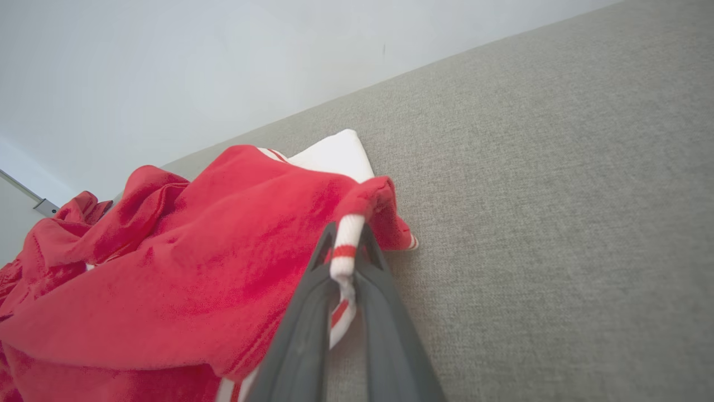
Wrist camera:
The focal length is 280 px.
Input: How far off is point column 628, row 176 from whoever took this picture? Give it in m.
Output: 0.122
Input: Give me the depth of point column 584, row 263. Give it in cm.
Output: 10.7
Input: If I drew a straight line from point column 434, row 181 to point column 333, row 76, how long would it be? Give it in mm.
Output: 434
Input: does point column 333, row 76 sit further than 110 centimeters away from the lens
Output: No
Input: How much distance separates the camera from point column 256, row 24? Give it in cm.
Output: 47.0
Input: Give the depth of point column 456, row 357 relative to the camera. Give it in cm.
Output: 10.7
